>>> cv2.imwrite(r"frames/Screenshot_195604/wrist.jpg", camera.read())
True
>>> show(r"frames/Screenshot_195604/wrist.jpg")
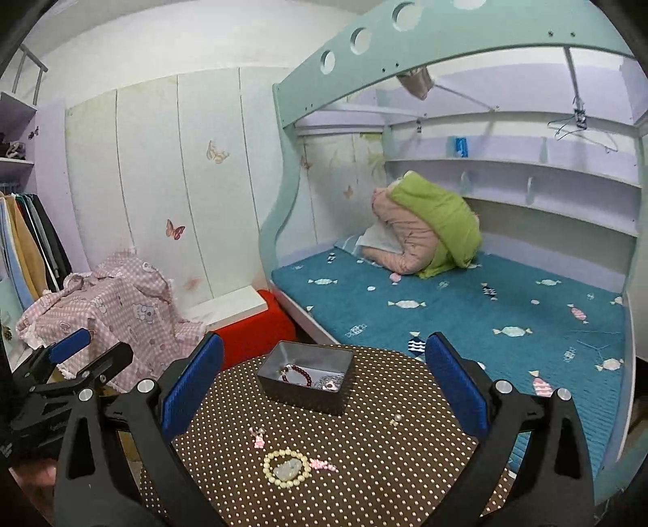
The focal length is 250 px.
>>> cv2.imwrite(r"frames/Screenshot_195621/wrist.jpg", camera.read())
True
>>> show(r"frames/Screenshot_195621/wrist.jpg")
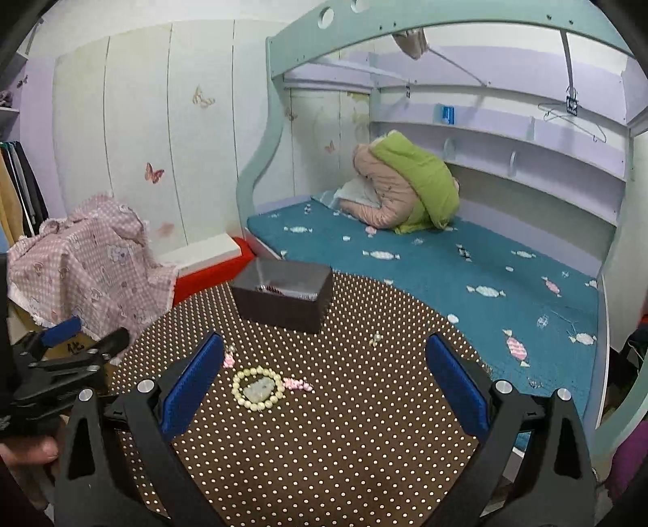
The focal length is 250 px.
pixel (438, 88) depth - 1268 millimetres
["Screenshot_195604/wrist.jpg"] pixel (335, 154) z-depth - 1671 millimetres
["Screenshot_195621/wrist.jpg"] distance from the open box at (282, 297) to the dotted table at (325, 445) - 205 millimetres
